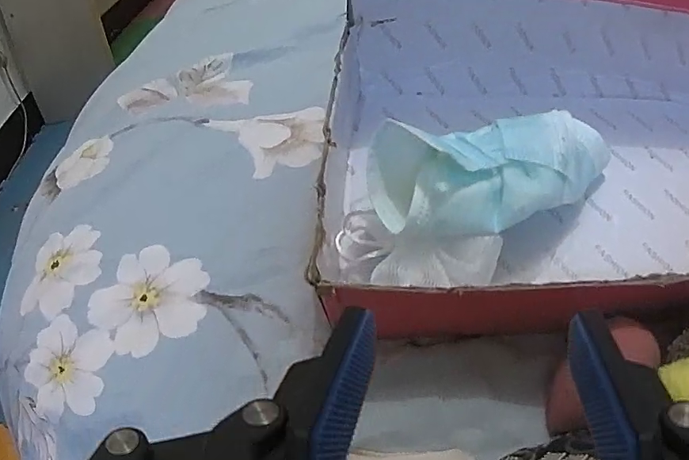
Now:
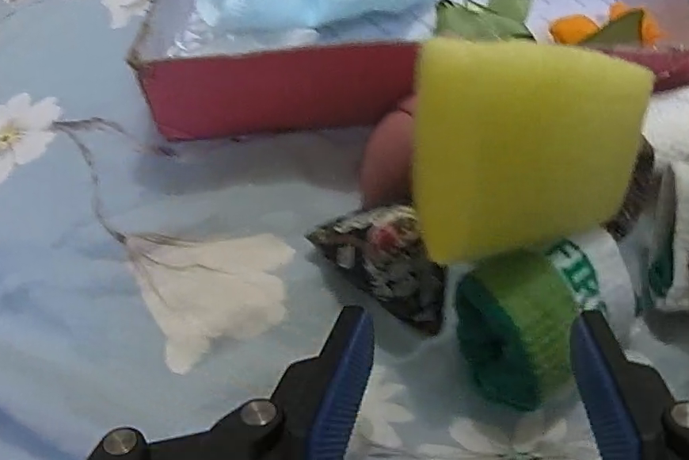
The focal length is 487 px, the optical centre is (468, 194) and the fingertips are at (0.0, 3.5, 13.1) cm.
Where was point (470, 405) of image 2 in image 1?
out of view
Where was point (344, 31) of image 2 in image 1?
[527, 231]
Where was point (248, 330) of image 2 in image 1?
out of view
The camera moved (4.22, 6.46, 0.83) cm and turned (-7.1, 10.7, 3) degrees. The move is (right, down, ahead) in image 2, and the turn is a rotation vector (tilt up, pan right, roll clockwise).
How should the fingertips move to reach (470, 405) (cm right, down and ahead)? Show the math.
Same point in image 1: out of view, so can't triangulate
Depth ≈ 15.1 cm
Right of the camera ≈ 0.1 cm
Down from the camera ≈ 7.0 cm
Offset = (right, down, depth) - fingertips = (0.1, 7.0, 15.1) - (0.0, 3.5, 13.1) = (0.1, 3.5, 2.0) cm
Between the fingers? no
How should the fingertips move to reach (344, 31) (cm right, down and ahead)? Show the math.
Same point in image 1: (527, 231)
Lens distortion: too large to triangulate
Depth ≈ 22.7 cm
Right of the camera ≈ -6.1 cm
Down from the camera ≈ -8.1 cm
Offset = (right, down, depth) - fingertips = (-6.1, -8.1, 22.7) - (0.0, 3.5, 13.1) = (-6.1, -11.6, 9.6) cm
Between the fingers? no
